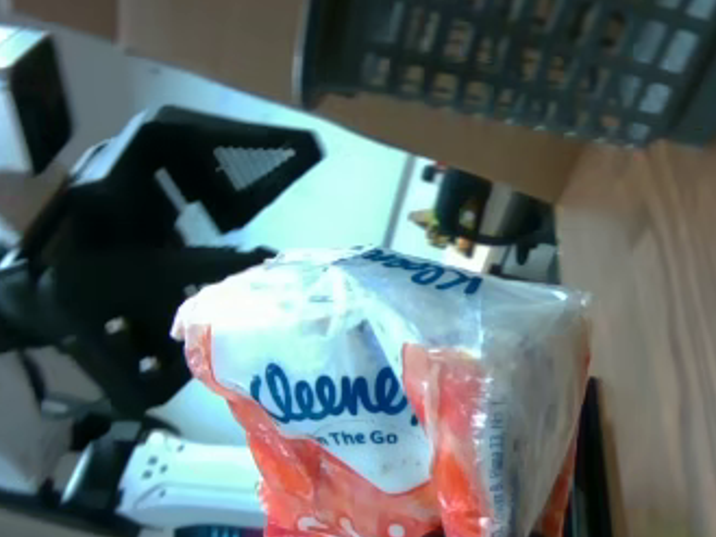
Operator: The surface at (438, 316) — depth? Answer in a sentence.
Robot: The distance from the camera to the surface at (438, 316) is 3.5 inches.
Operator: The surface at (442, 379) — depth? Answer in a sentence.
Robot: The distance from the camera to the surface at (442, 379) is 3.2 inches.
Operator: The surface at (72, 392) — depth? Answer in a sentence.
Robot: The distance from the camera to the surface at (72, 392) is 22.2 inches.
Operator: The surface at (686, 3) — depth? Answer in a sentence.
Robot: The distance from the camera to the surface at (686, 3) is 15.9 inches.
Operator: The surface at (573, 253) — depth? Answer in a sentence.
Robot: The distance from the camera to the surface at (573, 253) is 30.0 inches.
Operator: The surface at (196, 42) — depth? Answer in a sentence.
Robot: The distance from the camera to the surface at (196, 42) is 37.0 inches.
